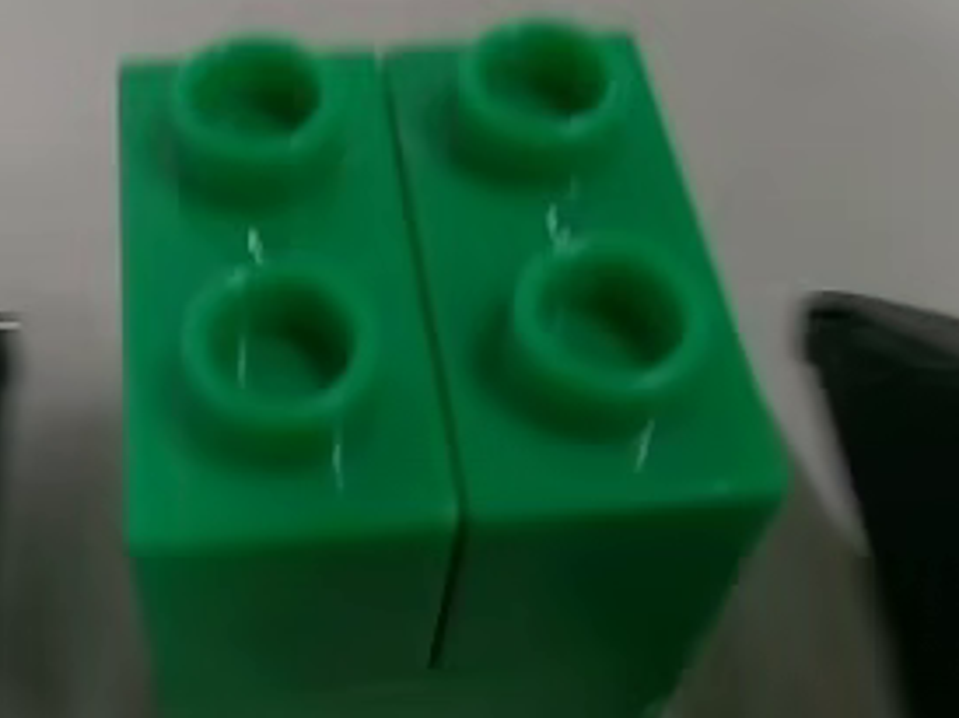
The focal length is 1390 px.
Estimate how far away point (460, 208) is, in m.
0.081
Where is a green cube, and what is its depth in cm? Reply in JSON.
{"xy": [621, 467], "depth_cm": 7.1}
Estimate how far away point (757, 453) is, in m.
0.071
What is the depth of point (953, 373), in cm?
8.5
